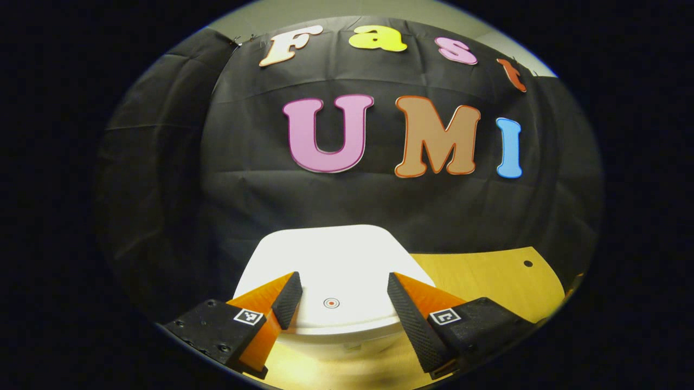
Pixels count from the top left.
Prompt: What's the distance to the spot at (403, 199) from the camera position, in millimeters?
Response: I'd estimate 579 mm.

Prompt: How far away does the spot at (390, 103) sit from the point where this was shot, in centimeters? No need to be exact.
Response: It's 47 cm away.

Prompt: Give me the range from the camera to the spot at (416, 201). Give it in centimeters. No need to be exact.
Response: Its depth is about 58 cm.

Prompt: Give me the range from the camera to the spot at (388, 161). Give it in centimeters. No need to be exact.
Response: Somewhere near 54 cm.

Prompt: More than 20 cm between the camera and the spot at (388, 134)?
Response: Yes.

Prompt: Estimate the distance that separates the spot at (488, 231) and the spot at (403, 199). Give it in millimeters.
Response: Somewhere around 451 mm.

